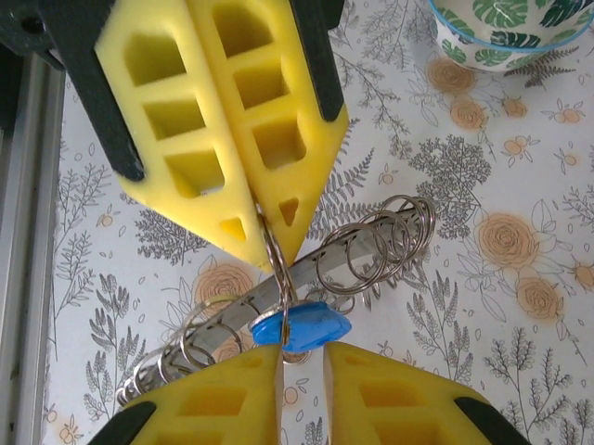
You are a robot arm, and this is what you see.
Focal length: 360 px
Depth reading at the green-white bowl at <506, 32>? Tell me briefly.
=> Somewhere near 0.304 meters.
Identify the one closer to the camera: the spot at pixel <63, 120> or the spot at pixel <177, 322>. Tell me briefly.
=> The spot at pixel <177, 322>.
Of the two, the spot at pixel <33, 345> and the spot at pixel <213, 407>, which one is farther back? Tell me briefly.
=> The spot at pixel <33, 345>.
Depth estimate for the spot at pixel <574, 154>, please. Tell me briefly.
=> The depth is 0.272 meters.
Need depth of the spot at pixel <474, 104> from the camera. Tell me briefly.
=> Approximately 0.290 meters.
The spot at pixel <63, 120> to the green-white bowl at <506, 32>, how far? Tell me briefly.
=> Roughly 0.374 meters in a straight line.
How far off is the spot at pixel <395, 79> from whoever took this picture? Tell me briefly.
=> It's 0.300 meters away.
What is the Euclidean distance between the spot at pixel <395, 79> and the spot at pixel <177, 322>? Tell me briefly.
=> 0.251 meters or so.
